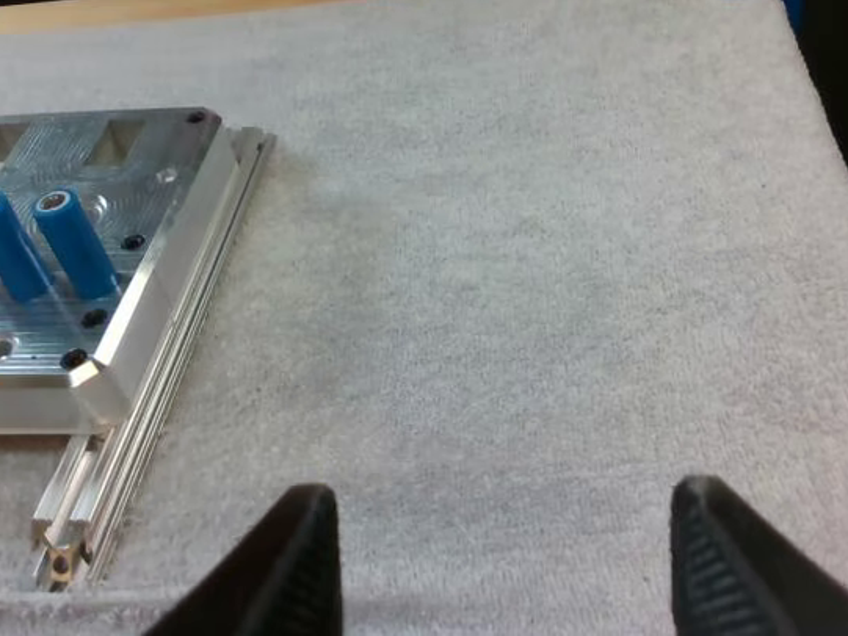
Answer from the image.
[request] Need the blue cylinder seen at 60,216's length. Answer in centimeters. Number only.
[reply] 4.7
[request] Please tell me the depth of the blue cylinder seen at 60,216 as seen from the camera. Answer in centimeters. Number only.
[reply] 38.6
